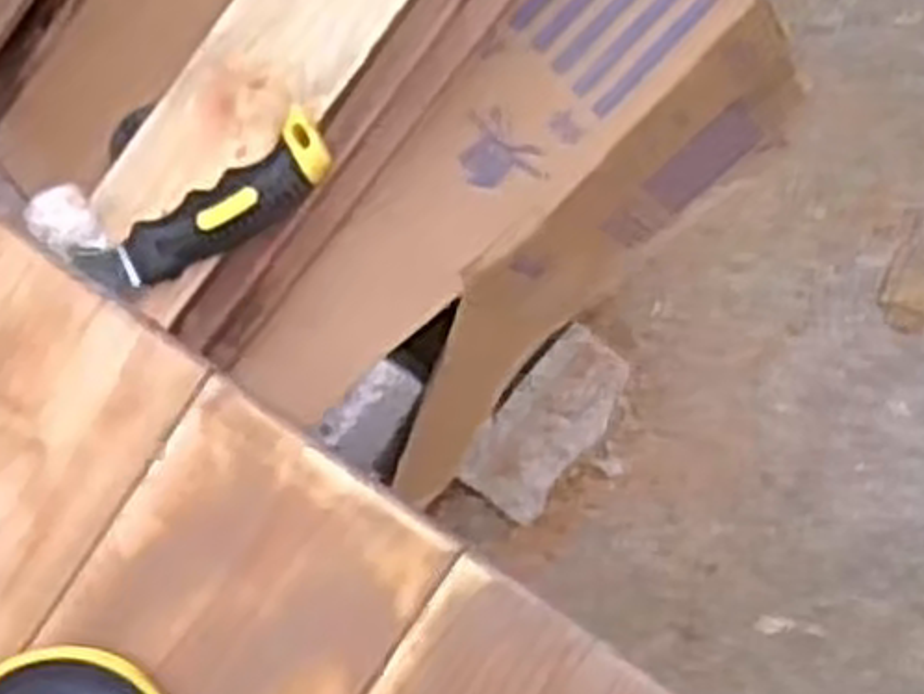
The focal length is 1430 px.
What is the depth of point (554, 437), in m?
1.258
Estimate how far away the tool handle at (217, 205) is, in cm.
75.2
